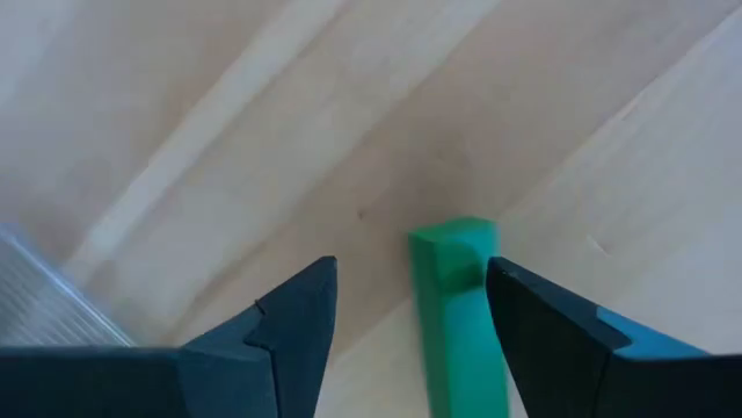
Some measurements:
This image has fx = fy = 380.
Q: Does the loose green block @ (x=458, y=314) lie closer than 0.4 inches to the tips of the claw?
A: No
